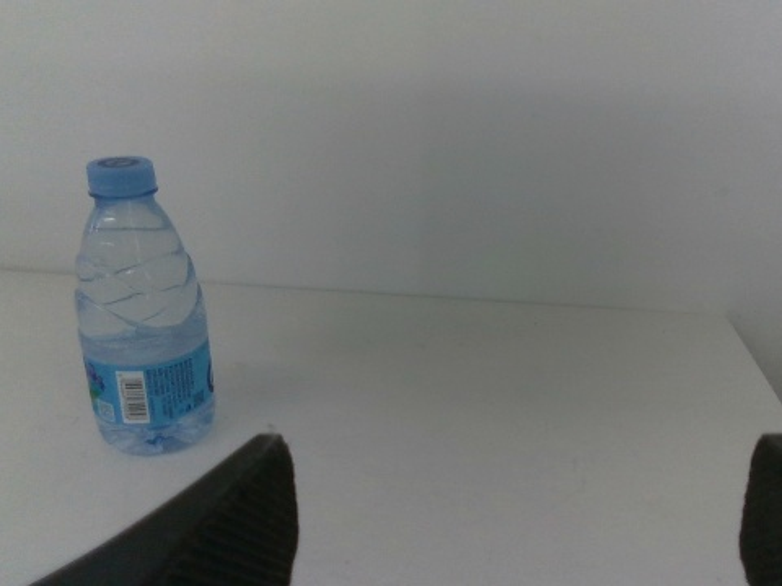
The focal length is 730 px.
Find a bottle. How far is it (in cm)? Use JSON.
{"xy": [140, 295], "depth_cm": 39.0}
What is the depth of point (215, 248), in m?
0.644
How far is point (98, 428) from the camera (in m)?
0.431
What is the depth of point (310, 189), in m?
0.618
